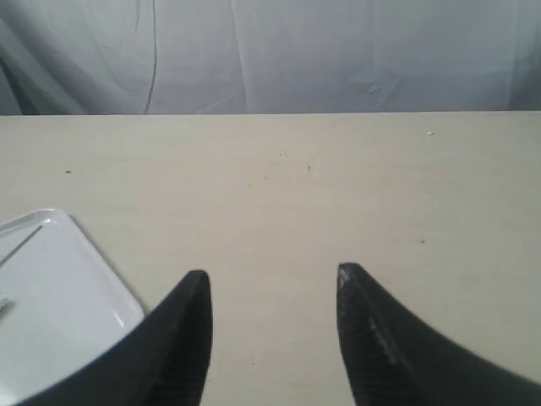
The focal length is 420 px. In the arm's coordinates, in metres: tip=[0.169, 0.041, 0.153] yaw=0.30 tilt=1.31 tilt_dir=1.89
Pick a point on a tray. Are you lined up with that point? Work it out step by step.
Tray: pixel (59, 278)
Going straight down, the gripper lands: below the picture
Error right in the picture ≈ -0.206 m
Error up in the picture ≈ 0.189 m
Picture right, in the arm's axes = (cos(yaw), sin(yaw)) = (cos(0.30), sin(0.30)) = (0.955, 0.296)
Picture up, in the arm's axes = (-sin(yaw), cos(yaw)) = (-0.296, 0.955)
Move = error right × picture right + error up × picture up = -0.206 × (0.955, 0.296) + 0.189 × (-0.296, 0.955) = (-0.253, 0.120) m
Target = tip + move = (0.169, 0.041) + (-0.253, 0.120) = (-0.084, 0.161) m
Distance to move = √((-0.253)² + 0.120²) = 0.280 m
Lined up (within 0.02 m)? 0.280 ≥ 0.02, so no
